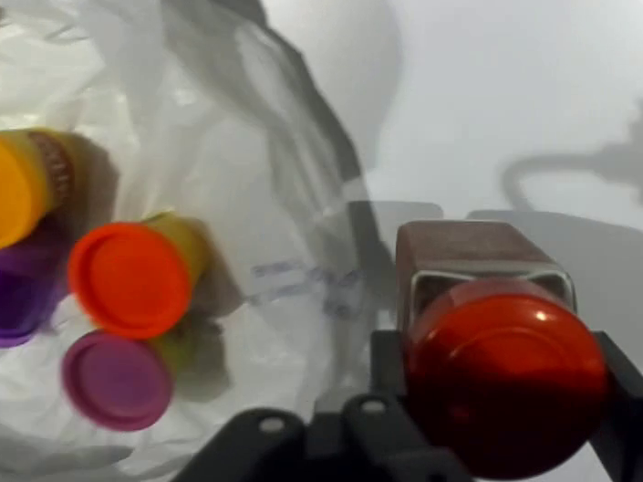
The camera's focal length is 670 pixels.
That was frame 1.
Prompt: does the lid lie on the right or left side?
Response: left

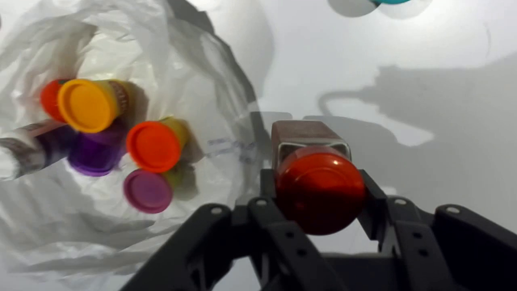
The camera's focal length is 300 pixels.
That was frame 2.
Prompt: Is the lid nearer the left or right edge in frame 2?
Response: left

